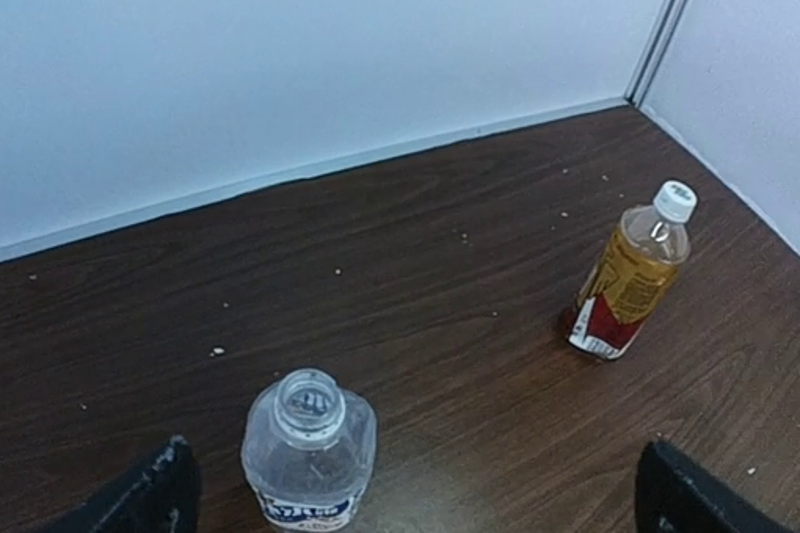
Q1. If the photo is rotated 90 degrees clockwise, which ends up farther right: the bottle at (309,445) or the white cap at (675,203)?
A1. the white cap

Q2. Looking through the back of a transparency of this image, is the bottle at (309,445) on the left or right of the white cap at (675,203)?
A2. right

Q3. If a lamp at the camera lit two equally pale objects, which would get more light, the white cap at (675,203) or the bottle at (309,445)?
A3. the bottle

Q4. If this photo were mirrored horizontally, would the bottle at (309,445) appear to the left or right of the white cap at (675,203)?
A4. right

